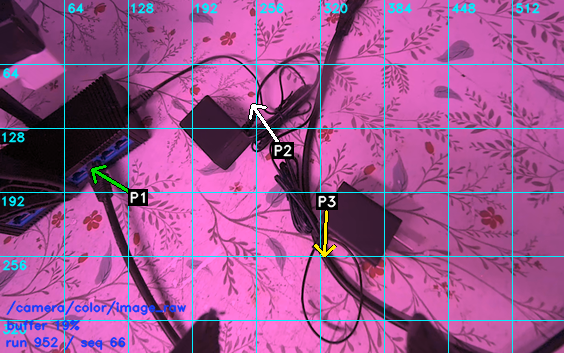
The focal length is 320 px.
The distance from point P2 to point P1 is 15 cm.
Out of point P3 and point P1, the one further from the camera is point P1.
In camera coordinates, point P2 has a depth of 29 cm.
